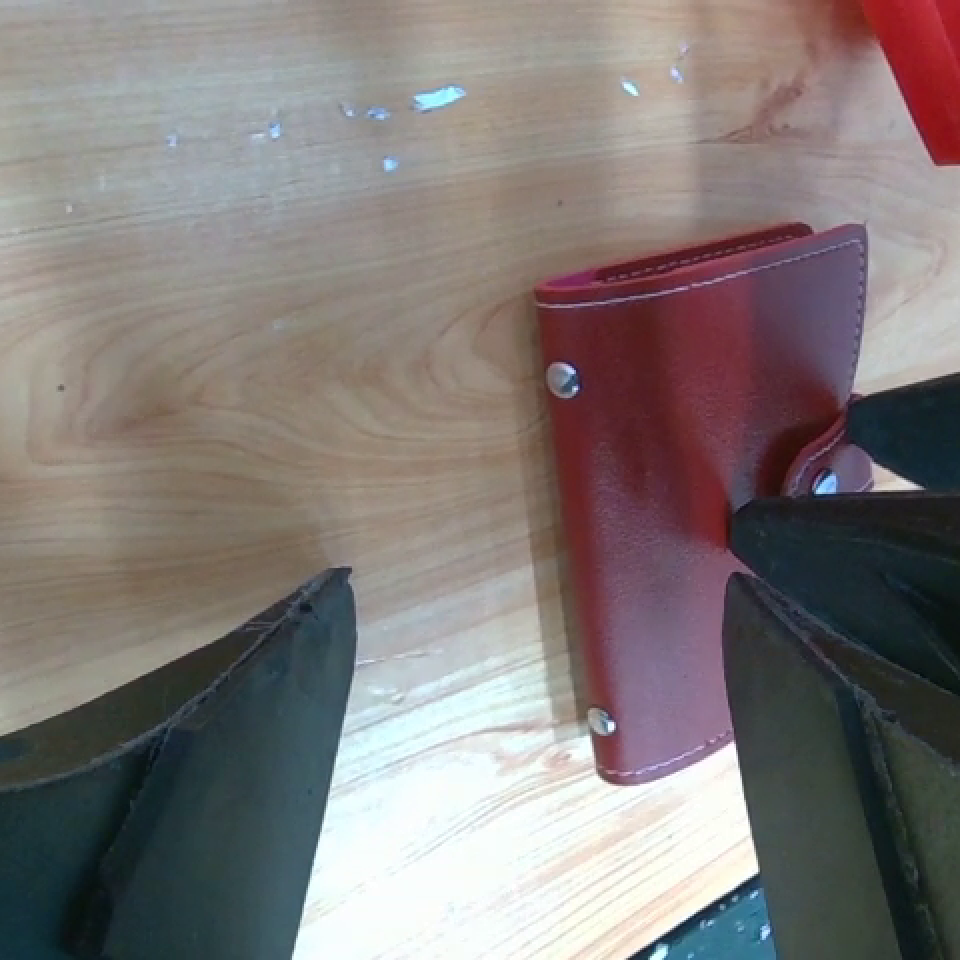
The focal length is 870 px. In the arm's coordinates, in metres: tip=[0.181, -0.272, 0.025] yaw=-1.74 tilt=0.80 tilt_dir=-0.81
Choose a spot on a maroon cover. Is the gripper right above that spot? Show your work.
Maroon cover: at (695, 339)
Spot straight below the gripper: (479, 553)
Error right in the picture: about 0.034 m
Error up in the picture: about 0.041 m
Picture right, in the arm's axes = (cos(yaw), sin(yaw)) = (cos(-1.74), sin(-1.74)) = (-0.168, -0.986)
Picture up, in the arm's axes = (-sin(yaw), cos(yaw)) = (0.986, -0.168)
Move = error right * picture right + error up * picture up = 0.034 * (-0.168, -0.986) + 0.041 * (0.986, -0.168) = (0.035, -0.040) m
Goal = tip + move = (0.181, -0.272) + (0.035, -0.040) = (0.216, -0.312) m
Distance to move = sqrt(0.035^2 + (-0.040)^2) = 0.053 m
Lined up (within 0.02 m)? 0.053 >= 0.02, so no
